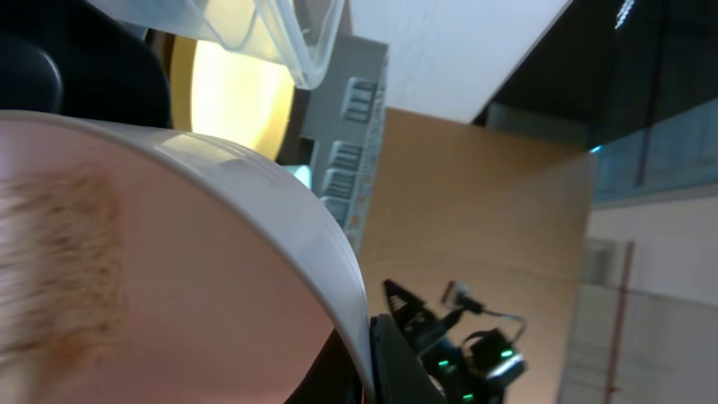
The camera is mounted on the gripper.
<question>How far into the scene is point (x=691, y=385), counting from the camera? No need to be exact. Reply in plain English.</question>
<answer>The photo places point (x=691, y=385) at a depth of 181 cm.</answer>
<question>How far into the scene is point (x=67, y=286), counting from the camera? No need to be exact. Reply in plain English.</question>
<answer>The photo places point (x=67, y=286) at a depth of 12 cm.</answer>
<question>How far into the scene is point (x=643, y=361), counting from the camera? No need to be exact. Reply in plain English.</question>
<answer>The photo places point (x=643, y=361) at a depth of 200 cm.</answer>
<question>How far into the scene is point (x=485, y=29), counting from the camera? No need to be exact. Reply in plain English.</question>
<answer>The photo places point (x=485, y=29) at a depth of 68 cm.</answer>
<question>How far into the scene is point (x=533, y=176), counting from the camera? No need to be exact. Reply in plain English.</question>
<answer>The photo places point (x=533, y=176) at a depth of 113 cm.</answer>
<question>How far into the scene is point (x=267, y=143), counting from the camera? No need to be exact. Reply in plain English.</question>
<answer>The photo places point (x=267, y=143) at a depth of 36 cm.</answer>
<question>What's the camera's distance to point (x=686, y=27)? No need to be exact. Reply in plain English.</question>
<answer>From the viewpoint of this photo, point (x=686, y=27) is 167 cm away.</answer>
